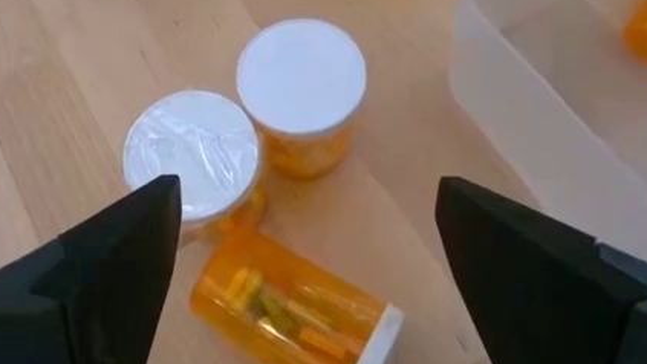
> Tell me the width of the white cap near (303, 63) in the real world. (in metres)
0.044 metres
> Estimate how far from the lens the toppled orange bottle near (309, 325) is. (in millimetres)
170 millimetres
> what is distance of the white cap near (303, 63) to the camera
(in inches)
6.7 inches
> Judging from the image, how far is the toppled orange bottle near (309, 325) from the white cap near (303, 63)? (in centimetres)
9.0 centimetres
